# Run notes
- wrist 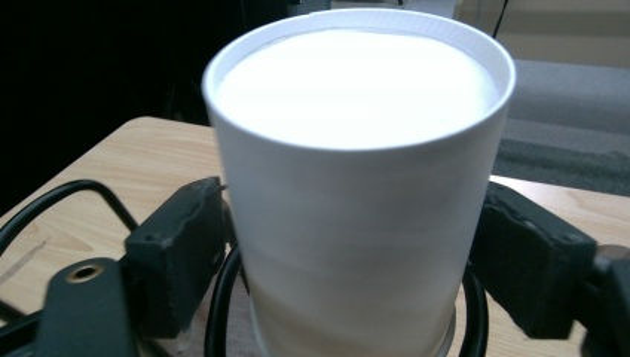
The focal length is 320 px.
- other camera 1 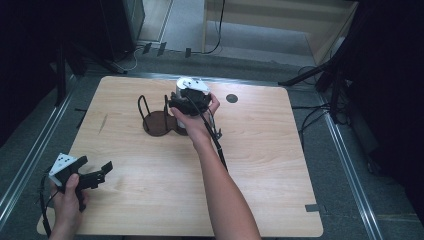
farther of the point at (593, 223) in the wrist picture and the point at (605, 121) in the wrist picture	the point at (605, 121) in the wrist picture
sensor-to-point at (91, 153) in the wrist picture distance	0.396m
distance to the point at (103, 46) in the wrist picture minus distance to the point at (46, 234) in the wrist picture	0.702m
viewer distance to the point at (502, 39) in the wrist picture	1.149m
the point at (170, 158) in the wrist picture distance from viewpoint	0.378m
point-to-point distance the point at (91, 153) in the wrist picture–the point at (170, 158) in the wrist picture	0.108m
